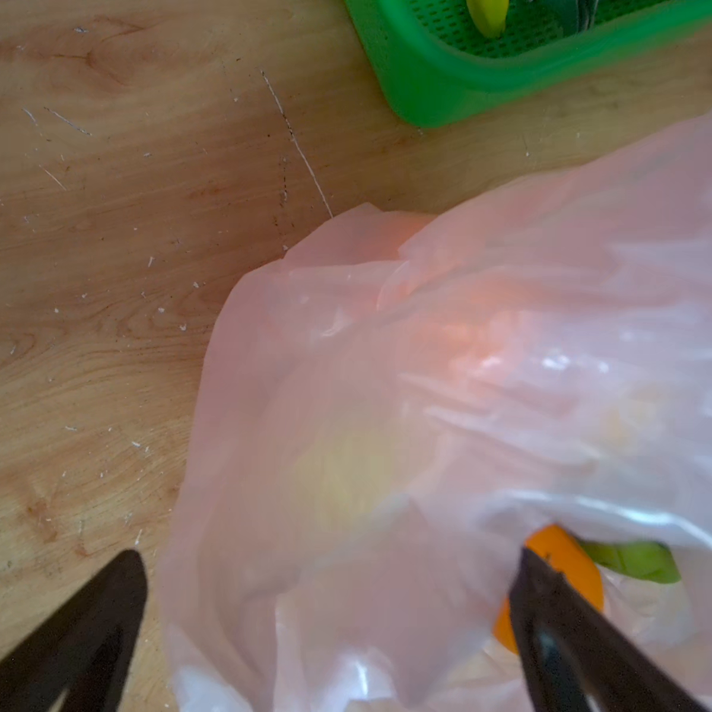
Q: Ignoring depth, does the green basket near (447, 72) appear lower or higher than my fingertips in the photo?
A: In the photo, the green basket near (447, 72) appears higher than the fingertips.
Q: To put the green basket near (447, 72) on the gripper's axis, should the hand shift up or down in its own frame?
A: The gripper should go up.
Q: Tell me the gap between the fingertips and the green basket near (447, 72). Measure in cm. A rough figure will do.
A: Estimated at 22 cm.
